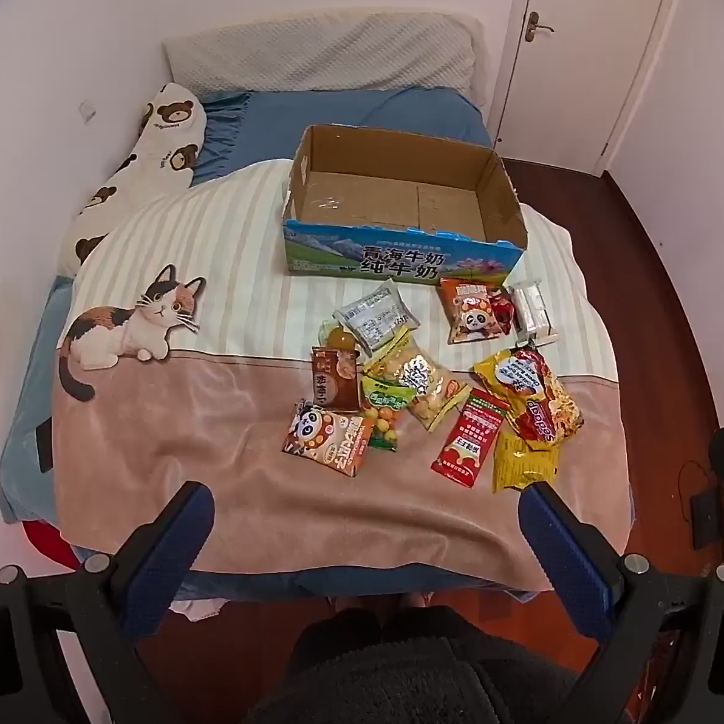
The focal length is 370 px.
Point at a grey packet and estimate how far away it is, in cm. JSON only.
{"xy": [378, 316], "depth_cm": 49.0}
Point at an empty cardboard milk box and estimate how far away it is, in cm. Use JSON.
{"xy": [397, 163], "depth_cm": 55.8}
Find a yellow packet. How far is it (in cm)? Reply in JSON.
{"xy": [523, 463], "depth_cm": 42.3}
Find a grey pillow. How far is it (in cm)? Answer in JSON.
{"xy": [326, 53], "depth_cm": 119.8}
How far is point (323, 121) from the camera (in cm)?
121.6
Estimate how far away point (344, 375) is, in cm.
47.2
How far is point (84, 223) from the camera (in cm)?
86.2
